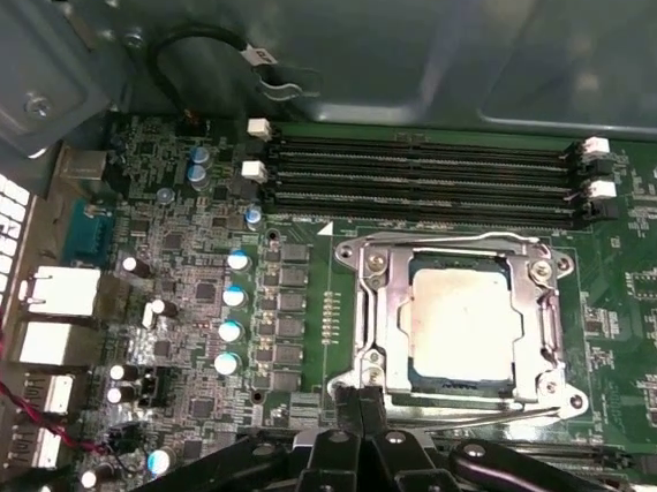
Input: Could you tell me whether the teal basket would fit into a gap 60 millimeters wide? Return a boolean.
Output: No teal basket visible
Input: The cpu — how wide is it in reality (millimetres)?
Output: 50
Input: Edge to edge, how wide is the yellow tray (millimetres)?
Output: No yellow tray in view
